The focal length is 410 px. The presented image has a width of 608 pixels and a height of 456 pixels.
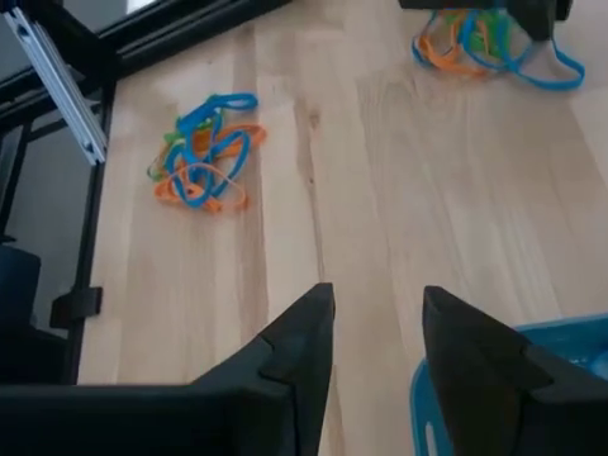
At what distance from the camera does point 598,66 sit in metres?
0.26

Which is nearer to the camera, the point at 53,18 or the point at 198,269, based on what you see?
the point at 198,269

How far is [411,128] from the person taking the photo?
304 millimetres

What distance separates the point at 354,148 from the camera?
12.60 inches

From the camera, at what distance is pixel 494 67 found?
288mm

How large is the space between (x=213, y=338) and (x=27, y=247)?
1876 mm

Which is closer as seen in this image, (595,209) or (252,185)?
(595,209)

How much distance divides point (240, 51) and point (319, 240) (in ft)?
0.77

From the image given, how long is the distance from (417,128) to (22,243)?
6.669ft

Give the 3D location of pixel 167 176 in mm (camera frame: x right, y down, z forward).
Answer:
(-123, -47, 388)

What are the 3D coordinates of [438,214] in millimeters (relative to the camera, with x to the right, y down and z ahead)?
(92, -9, 271)

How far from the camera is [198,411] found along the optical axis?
0.04 m

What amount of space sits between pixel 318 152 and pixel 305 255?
3.41 inches

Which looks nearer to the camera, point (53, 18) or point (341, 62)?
point (341, 62)

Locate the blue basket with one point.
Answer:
(595, 369)

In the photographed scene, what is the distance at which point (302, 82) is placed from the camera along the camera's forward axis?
0.37 m

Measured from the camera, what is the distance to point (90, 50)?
0.46 meters

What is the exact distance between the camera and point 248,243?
332 mm
